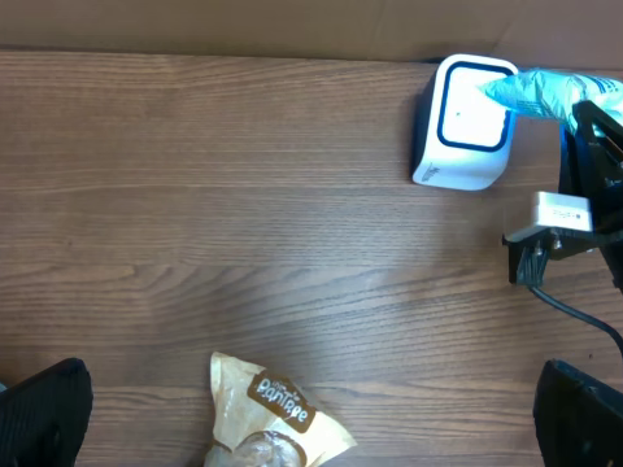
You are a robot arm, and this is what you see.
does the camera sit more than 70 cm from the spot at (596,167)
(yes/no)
No.
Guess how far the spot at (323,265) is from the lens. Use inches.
18.2 in.
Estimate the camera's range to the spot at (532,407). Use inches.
3.3 in.
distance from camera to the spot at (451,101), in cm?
42.6 cm.
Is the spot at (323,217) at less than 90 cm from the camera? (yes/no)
Yes.
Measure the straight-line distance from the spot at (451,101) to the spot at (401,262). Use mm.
176 mm.
